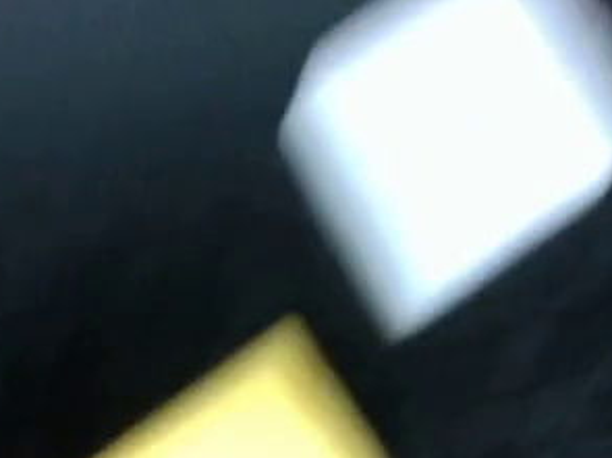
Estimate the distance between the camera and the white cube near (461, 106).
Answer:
0.183 m
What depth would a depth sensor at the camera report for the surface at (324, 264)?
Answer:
0.210 m
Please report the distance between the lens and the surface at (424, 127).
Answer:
0.183 m
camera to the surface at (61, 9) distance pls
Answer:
0.210 m
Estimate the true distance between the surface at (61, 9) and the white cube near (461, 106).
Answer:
0.070 m
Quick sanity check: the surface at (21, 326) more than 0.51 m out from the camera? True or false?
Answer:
false
